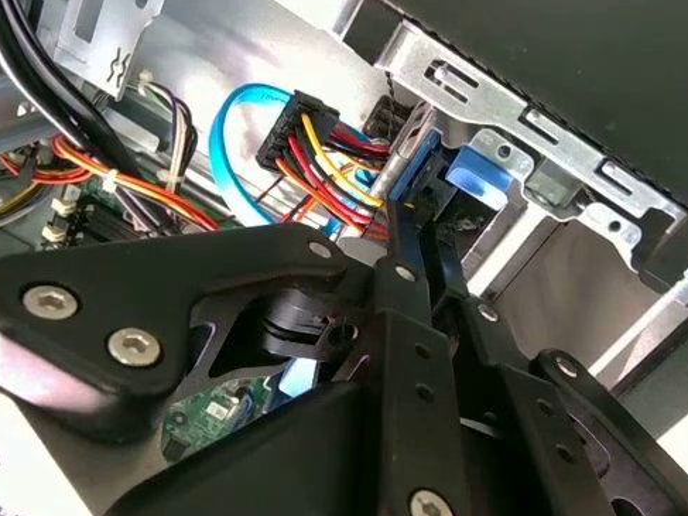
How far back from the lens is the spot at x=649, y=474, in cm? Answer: about 9.2 centimetres
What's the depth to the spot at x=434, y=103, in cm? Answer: about 13.6 centimetres
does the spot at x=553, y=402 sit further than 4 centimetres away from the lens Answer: yes
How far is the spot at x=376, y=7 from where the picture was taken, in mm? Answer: about 130 millimetres
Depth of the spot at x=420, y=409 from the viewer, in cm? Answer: about 7.9 centimetres
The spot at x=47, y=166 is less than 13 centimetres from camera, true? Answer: no
